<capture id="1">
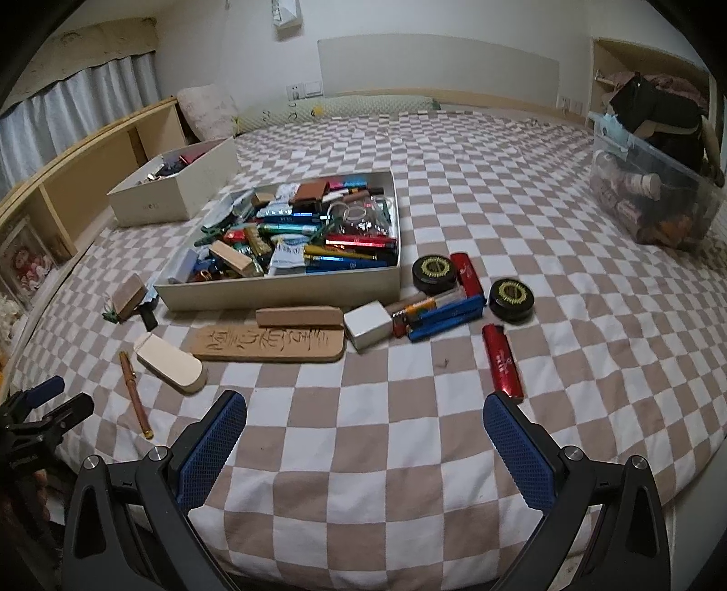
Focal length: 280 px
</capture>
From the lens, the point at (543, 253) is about three hundred seventeen millimetres away.
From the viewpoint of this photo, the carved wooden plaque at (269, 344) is two hundred fifty-five millimetres away.
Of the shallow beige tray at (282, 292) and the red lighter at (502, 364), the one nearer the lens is the red lighter.
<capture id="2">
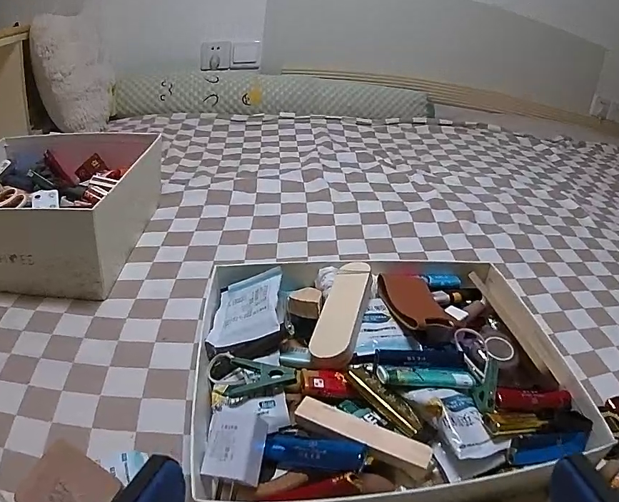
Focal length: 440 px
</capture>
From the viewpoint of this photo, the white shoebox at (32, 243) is four hundred twenty millimetres away.
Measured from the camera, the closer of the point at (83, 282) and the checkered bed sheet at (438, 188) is the point at (83, 282).
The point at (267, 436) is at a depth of two hundred eighty millimetres.
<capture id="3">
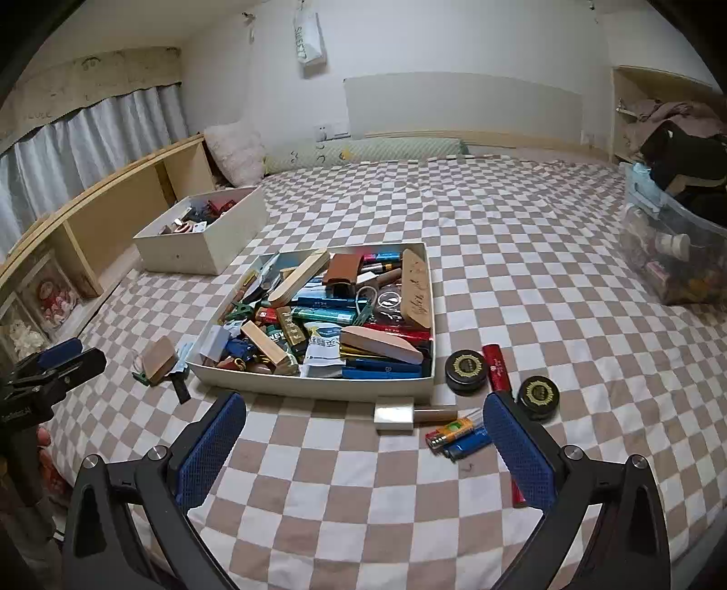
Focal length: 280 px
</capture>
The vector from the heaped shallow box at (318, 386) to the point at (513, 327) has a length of two hundred fifty-six millimetres.
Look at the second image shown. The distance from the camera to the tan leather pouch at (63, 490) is two hundred twenty-nine millimetres.
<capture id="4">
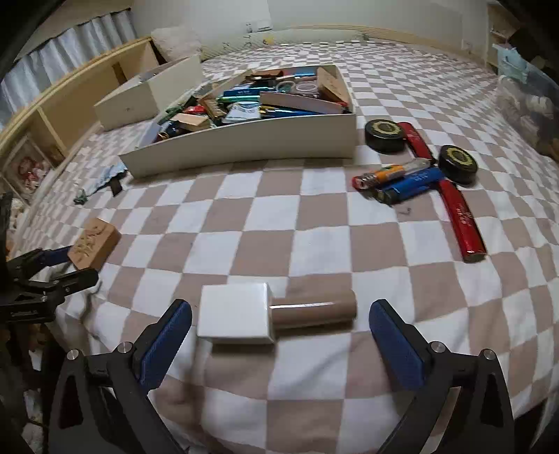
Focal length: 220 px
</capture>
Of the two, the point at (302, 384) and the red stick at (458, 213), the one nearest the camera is the point at (302, 384).
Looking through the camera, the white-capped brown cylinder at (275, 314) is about one hundred four millimetres away.
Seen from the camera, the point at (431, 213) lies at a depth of one hundred forty-two millimetres.
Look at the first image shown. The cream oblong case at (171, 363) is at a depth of two hundred thirty-nine millimetres.
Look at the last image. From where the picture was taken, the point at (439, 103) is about two hundred sixty-two millimetres away.
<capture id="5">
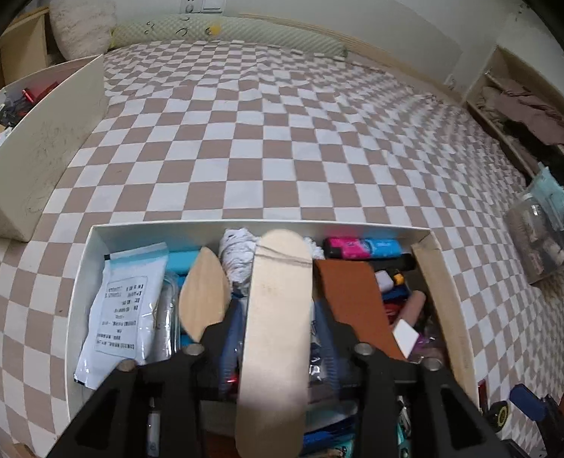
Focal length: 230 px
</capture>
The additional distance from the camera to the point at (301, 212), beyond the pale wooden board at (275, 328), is one hundred thirty-two millimetres.
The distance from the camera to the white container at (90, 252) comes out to one hundred twenty-three millimetres.
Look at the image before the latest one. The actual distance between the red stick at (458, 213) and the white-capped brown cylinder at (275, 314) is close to one hundred fifty-six millimetres.
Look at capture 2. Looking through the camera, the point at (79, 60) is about eight hundred seventy-three millimetres away.
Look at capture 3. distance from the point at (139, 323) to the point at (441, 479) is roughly six hundred one millimetres
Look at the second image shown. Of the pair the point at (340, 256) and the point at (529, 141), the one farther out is the point at (529, 141).
